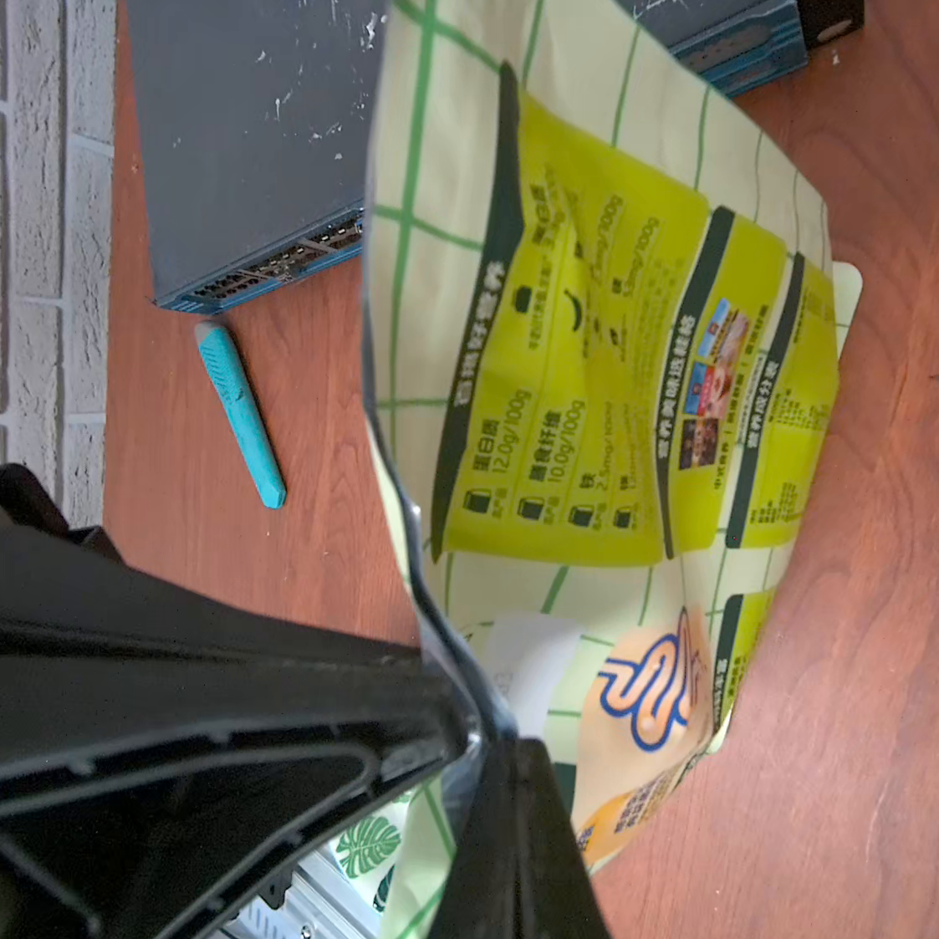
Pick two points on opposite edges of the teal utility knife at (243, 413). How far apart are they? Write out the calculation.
Actual size ≈ 15.2 cm
Edge pixels: (206, 321), (281, 505)
Size in the image = √((281 - 206)² + (505 - 321)²) = 199 px
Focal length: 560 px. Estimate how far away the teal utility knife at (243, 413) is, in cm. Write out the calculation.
Depth = focal length · actual size / size in the image = 560 · 15.2 / 199 = 42.8 cm
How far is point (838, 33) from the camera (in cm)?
22.3
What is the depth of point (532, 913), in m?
0.062
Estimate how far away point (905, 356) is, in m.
0.218
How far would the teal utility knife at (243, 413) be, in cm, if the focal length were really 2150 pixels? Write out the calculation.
Depth = focal length · actual size / size in the image = 2150 · 15.2 / 199 = 164.2 cm
